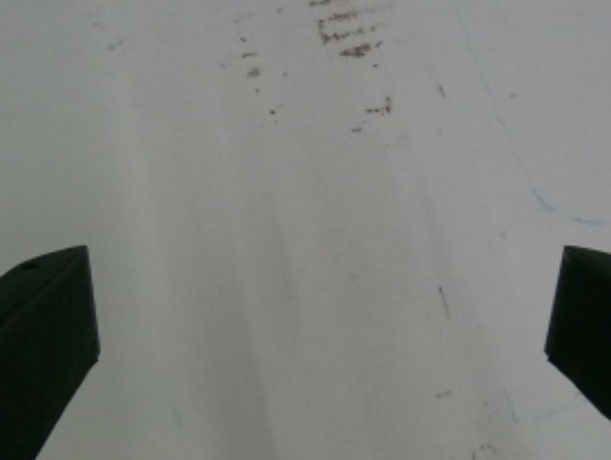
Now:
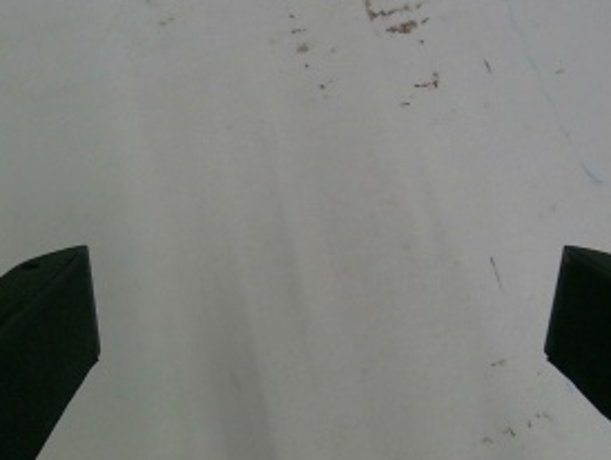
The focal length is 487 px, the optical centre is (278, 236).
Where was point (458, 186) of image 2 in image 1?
[408, 214]
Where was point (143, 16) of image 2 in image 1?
[91, 40]
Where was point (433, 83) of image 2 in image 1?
[386, 108]
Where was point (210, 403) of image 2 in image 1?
[151, 438]
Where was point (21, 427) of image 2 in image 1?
on the gripper
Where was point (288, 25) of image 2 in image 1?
[240, 49]
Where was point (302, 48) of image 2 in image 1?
[252, 72]
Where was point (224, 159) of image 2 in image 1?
[170, 188]
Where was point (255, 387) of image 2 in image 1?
[196, 421]
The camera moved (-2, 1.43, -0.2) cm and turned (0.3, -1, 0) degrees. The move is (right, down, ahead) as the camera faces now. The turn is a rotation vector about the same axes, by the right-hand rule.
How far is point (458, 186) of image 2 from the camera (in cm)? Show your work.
Match in image 1: (408, 214)
Lens distortion: small
Without the rotation = (408, 214) rotated by (-0.3, 1, 0) degrees = (417, 216)
Parallax in x = 417 − 458 = -41 px
Pixels from centre = 417 − 278 = 139 px
Depth = (focal length × move right − pixels from centre × move ahead) ÷ parallax = (487 × (-2) − 139 × (-0.2)) ÷ (-41) = (-974 − (-27.8)) ÷ (-41) = -946.2 ÷ (-41) = 23.1 cm
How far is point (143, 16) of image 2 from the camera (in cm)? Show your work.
Match in image 1: (91, 40)
Lens distortion: small
Without the rotation = (91, 40) rotated by (-0.3, 1, 0) degrees = (101, 44)
Parallax in x = 101 − 143 = -42 px
Pixels from centre = 101 − 278 = -177 px
Depth = (focal length × move right − pixels from centre × move ahead) ÷ parallax = (487 × (-2) − (-177) × (-0.2)) ÷ (-42) = (-974 − 35.4) ÷ (-42) = -1009.4 ÷ (-42) = 24.0 cm
